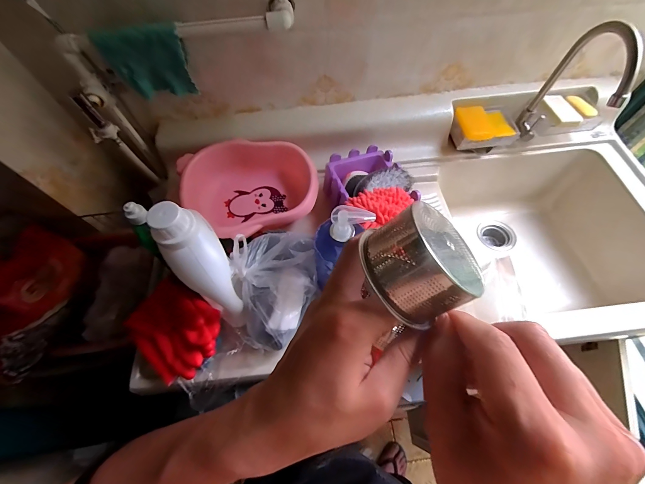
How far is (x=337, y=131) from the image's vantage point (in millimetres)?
803

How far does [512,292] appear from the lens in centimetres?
47.2

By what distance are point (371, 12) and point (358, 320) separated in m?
0.634

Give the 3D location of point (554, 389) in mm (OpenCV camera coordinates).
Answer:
(106, 67, 133)

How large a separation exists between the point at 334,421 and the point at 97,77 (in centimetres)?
72.7

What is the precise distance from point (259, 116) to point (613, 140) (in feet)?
3.075

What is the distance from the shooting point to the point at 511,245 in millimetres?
889

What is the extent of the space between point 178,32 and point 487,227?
0.922 meters

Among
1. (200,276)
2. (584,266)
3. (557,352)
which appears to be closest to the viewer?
(557,352)

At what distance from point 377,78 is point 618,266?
2.568 ft

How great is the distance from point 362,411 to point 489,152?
79.7cm

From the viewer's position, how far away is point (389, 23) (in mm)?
593

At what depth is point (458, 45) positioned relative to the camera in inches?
26.00

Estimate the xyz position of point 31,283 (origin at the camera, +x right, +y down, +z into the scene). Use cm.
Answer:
(-53.2, 7.7, 53.5)

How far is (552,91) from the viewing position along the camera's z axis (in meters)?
0.777

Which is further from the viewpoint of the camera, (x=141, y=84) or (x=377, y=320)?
(x=141, y=84)

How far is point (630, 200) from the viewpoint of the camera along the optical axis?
0.736 meters

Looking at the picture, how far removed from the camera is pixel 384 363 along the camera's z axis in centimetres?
18.0

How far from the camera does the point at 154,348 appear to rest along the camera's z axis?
1.722 feet

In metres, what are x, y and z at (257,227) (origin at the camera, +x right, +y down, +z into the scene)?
(-0.131, -0.030, 0.591)

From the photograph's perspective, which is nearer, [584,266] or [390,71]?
[390,71]

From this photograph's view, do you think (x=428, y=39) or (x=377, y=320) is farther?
(x=428, y=39)

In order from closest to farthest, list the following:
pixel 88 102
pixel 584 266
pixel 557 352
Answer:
pixel 557 352 < pixel 88 102 < pixel 584 266
